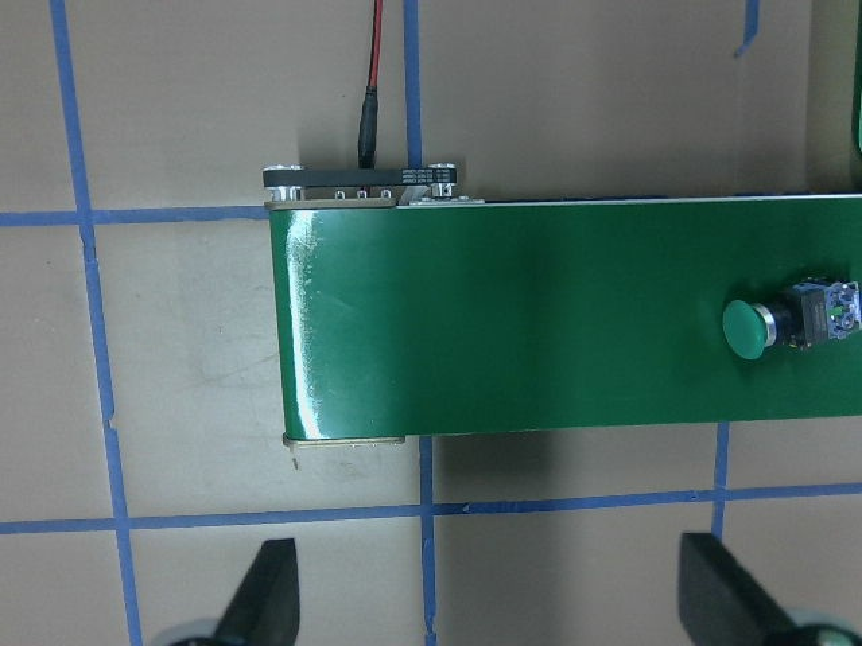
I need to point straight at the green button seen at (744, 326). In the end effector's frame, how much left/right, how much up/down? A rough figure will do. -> 183 millimeters right; 30 millimeters up
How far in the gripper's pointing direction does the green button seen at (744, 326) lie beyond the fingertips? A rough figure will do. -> 245 millimeters
